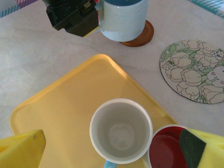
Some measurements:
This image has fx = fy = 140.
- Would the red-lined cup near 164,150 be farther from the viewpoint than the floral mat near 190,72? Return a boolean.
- False
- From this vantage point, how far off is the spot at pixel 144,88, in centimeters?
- The spot at pixel 144,88 sits about 31.8 centimeters away.
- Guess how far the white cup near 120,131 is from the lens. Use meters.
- 0.269 meters or so.
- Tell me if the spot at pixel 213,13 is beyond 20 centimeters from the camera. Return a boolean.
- True
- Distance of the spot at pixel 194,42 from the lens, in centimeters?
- Approximately 36.6 centimeters.
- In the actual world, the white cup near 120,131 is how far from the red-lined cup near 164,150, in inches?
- Close to 3.4 inches.
